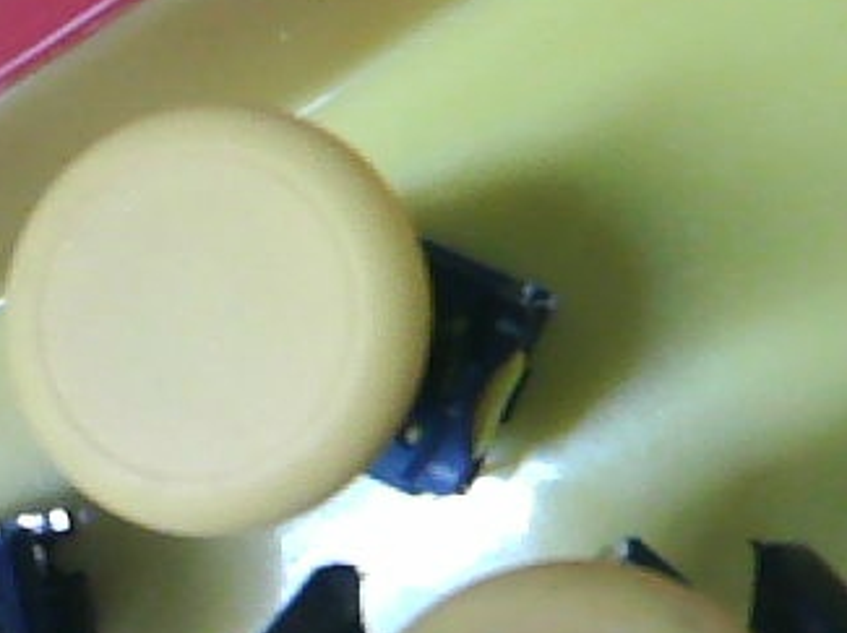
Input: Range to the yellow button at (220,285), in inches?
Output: 4.4 inches from the camera.
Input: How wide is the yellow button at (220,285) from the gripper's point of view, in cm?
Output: The yellow button at (220,285): about 3.8 centimetres.
